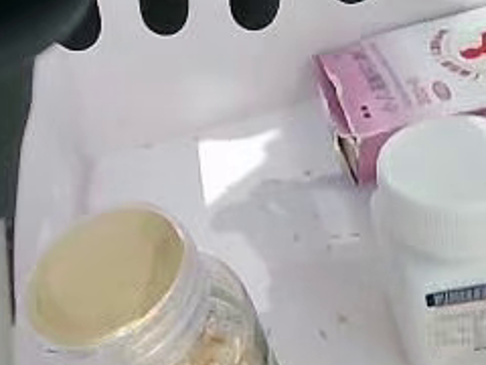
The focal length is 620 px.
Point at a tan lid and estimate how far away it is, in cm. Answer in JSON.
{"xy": [108, 276], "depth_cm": 13.1}
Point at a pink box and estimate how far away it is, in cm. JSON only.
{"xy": [478, 82], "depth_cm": 24.4}
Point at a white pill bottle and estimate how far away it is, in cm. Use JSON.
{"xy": [464, 244], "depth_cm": 15.2}
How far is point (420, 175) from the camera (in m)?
0.156
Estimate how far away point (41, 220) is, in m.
0.247
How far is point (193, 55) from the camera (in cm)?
28.8
